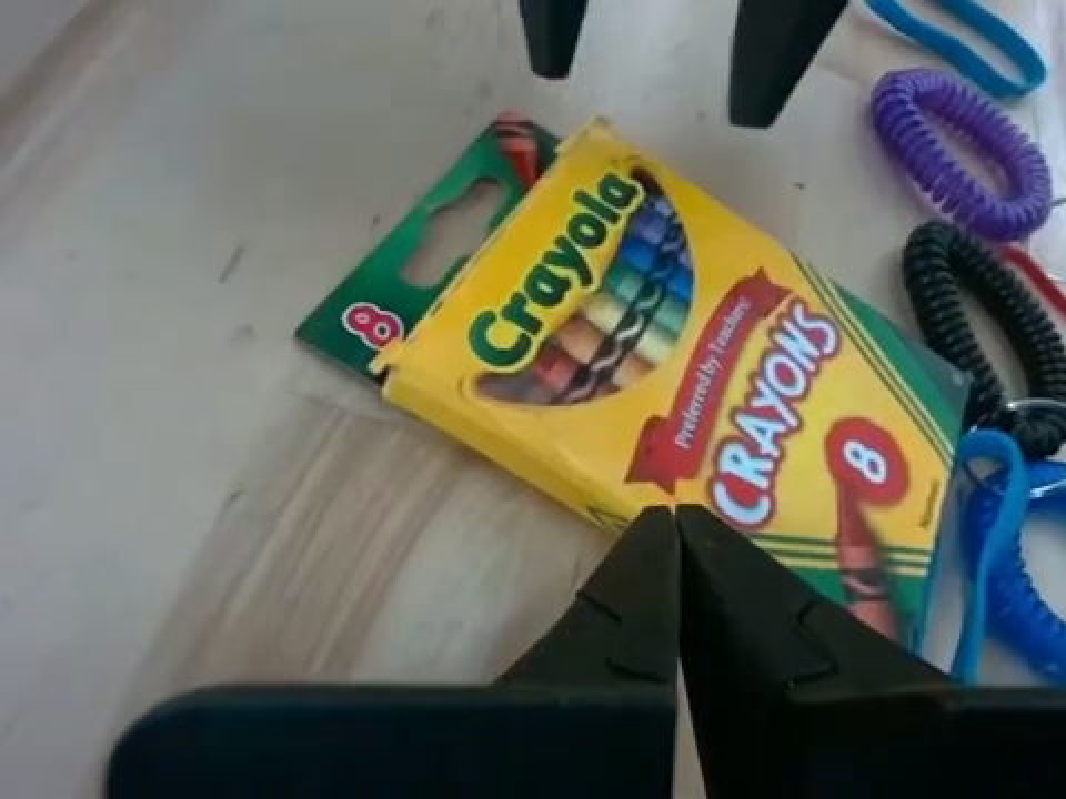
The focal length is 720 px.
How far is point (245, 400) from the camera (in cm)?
11.0
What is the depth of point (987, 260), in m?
0.177
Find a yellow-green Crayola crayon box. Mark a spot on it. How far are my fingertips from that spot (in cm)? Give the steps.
Where the fingertips would meet: pixel (677, 532), depth ≈ 11.0 cm
Yellow-green Crayola crayon box: pixel (636, 354), depth ≈ 12.4 cm
Ahead = object depth − fingertip depth = 12.4 − 11.0 = 1.4 cm
Right of the fingertips ≈ -0.6 cm
Down from the fingertips ≈ -2.8 cm
Distance = √(ahead² + right² + down²) = √(1.4² + (-0.6)² + (-2.8)²) = 3.2 cm
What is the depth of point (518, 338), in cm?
11.7
